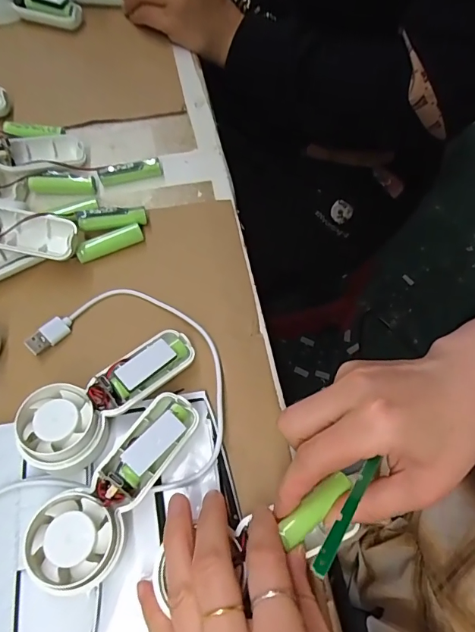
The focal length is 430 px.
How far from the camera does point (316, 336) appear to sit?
1.07 metres

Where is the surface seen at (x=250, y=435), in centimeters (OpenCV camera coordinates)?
(0.8, 7.6, 27.1)

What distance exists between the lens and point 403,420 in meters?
0.20

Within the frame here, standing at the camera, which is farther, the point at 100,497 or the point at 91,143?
the point at 91,143

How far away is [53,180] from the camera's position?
342 mm

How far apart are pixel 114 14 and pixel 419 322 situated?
93.3 centimetres

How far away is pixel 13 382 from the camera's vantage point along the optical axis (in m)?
0.28

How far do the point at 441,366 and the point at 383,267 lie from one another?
998 millimetres

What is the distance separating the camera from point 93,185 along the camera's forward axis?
1.144ft

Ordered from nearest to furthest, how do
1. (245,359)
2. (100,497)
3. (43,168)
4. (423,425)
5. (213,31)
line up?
(423,425)
(100,497)
(245,359)
(43,168)
(213,31)

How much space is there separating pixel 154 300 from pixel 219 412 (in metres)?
0.09

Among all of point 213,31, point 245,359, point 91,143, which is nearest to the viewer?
point 245,359

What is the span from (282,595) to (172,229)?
25.9cm

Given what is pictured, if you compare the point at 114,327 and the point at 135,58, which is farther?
the point at 135,58

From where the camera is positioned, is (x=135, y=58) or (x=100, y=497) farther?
(x=135, y=58)

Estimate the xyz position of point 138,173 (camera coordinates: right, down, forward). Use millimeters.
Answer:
(-82, -117, 352)

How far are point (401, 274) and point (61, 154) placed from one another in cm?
99.1

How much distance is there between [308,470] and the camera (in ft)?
0.68

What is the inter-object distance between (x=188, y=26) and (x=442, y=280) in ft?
3.08

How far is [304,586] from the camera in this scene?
0.662 feet

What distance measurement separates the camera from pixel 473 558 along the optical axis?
0.28m

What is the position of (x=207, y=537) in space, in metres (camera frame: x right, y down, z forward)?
(-0.013, 0.099, 0.190)

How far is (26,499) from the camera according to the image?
23.7 centimetres
